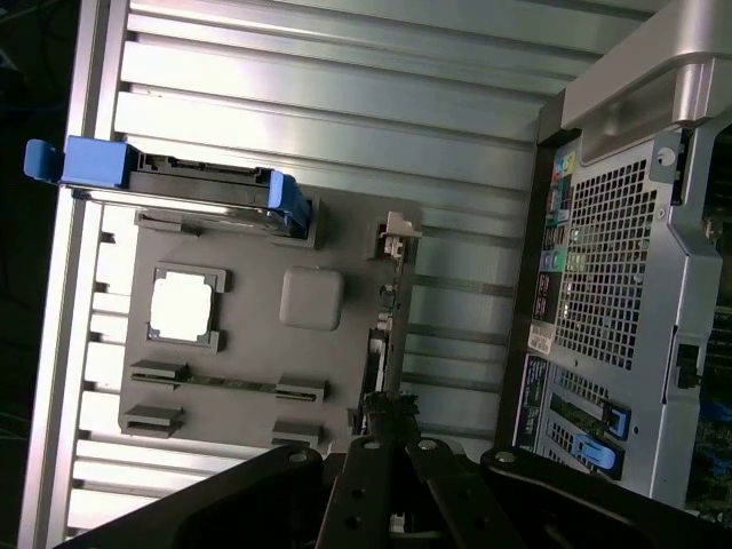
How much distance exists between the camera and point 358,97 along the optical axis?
35.6 cm

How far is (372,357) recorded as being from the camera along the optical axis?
28.3 cm

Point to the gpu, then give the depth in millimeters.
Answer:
(382,332), 288 millimeters

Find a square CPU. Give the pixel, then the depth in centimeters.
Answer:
(182, 305), 33.5 centimeters

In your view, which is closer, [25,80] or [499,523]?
[499,523]

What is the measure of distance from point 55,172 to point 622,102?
33.8 cm

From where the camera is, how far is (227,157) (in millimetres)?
355

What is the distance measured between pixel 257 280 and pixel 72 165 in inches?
6.72

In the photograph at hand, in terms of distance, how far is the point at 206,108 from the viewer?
0.354 m

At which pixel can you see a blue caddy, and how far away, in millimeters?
[173, 189], 202 millimeters

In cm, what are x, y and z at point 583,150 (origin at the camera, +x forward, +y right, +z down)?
(30.5, 14.9, -8.8)

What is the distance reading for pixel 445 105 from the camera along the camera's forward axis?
1.173 feet

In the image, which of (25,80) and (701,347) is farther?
(25,80)

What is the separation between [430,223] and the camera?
360 mm

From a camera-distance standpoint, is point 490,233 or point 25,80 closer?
point 490,233

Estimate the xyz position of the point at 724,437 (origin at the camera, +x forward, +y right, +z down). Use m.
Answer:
(0.356, 0.287, 0.126)

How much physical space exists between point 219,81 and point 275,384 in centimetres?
24.2

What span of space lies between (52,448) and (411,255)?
32.6 centimetres

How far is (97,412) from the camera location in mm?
358

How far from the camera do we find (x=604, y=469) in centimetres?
23.1
